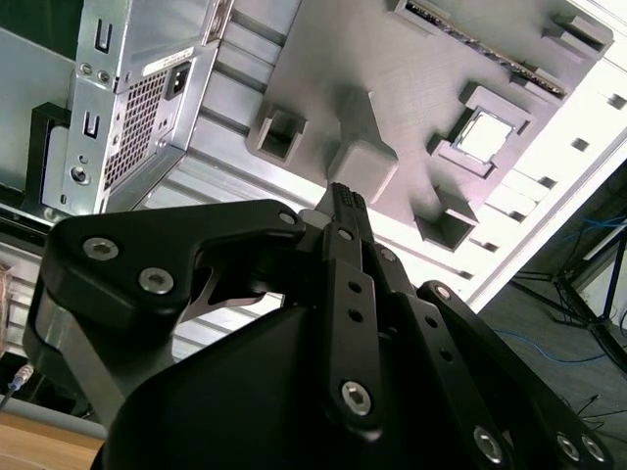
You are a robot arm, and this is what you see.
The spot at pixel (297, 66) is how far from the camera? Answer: 11.9 in
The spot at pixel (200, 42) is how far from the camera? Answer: 9.6 in
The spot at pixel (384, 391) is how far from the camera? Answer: 2.9 in
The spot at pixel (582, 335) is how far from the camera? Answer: 62.3 in
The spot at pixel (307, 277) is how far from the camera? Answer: 4.5 in
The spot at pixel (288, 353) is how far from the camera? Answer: 3.0 in
